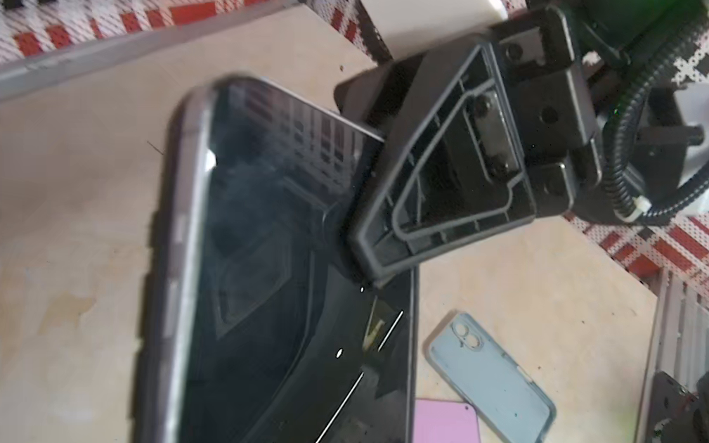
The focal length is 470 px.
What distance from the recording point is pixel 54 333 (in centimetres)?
41.4

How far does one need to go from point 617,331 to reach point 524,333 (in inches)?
6.12

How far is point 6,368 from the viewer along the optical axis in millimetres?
393

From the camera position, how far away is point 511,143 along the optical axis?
0.526ft

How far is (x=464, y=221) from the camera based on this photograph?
0.150 metres

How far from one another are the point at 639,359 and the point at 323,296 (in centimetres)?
59.3

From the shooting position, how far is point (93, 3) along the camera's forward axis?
61.8cm

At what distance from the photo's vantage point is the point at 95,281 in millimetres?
446

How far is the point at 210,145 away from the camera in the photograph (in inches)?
4.00

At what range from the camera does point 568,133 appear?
6.27 inches

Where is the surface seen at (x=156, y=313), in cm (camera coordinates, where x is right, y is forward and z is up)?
(-3.4, 9.5, -1.6)

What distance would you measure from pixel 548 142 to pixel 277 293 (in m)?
0.109

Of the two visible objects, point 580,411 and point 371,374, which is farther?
point 580,411

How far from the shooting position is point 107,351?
0.414m

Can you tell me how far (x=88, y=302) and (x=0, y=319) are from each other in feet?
0.168

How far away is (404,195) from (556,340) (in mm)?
481

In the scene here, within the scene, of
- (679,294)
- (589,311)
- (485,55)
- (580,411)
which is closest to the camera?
(485,55)

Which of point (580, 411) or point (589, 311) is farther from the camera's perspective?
point (589, 311)

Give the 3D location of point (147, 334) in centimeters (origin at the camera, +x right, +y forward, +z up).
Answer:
(-3.5, 9.5, -1.9)

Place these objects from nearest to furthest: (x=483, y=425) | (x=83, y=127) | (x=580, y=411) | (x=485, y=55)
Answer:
(x=485, y=55) < (x=483, y=425) < (x=580, y=411) < (x=83, y=127)

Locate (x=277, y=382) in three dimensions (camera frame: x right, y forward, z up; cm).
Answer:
(-1.5, 10.9, -3.3)

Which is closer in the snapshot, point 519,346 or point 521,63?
point 521,63

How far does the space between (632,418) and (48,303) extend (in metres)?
0.576
